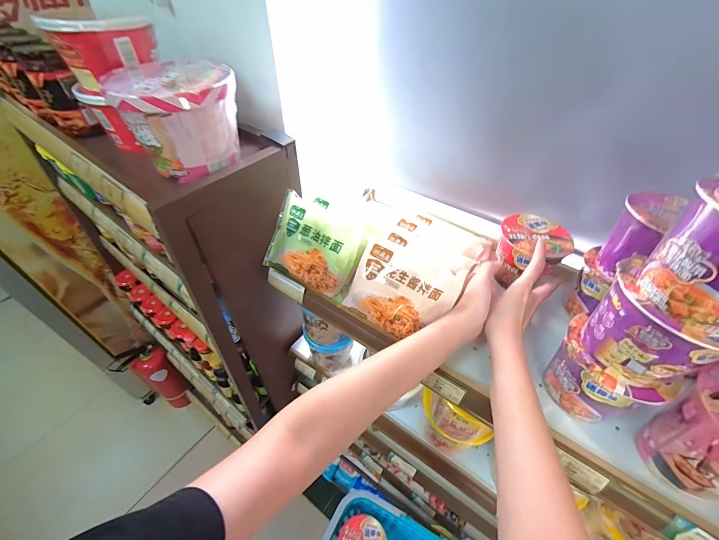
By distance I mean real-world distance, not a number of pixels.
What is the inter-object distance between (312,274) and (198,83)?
0.283 m

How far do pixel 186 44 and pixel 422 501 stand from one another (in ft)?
3.734

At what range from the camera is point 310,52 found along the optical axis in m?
0.479

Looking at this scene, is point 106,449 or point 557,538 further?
point 106,449

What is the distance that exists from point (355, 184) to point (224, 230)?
13.77 inches

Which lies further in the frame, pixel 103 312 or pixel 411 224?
pixel 103 312

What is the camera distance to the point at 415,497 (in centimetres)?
79.7

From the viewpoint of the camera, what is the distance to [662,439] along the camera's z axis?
0.328 meters

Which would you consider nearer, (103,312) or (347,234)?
(347,234)

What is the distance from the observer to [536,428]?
1.031 ft

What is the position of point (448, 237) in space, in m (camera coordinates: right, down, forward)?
(0.143, -0.053, 0.498)

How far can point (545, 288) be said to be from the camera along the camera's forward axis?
17.86 inches

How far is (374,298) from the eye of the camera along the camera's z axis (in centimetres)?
43.7

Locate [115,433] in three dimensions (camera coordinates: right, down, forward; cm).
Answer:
(-114.5, 76.5, 145.3)

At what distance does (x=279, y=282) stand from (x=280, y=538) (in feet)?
4.221

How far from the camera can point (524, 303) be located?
41.6 cm

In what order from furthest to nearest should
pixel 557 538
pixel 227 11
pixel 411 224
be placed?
pixel 227 11 > pixel 411 224 > pixel 557 538

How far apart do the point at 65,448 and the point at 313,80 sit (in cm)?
188.4

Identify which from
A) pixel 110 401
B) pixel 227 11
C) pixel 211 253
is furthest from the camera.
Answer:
pixel 110 401

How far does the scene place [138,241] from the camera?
57.3 cm

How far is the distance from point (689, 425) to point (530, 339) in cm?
17.5

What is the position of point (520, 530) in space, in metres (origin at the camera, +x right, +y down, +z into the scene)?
(0.139, 0.225, 0.268)

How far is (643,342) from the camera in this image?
277 millimetres
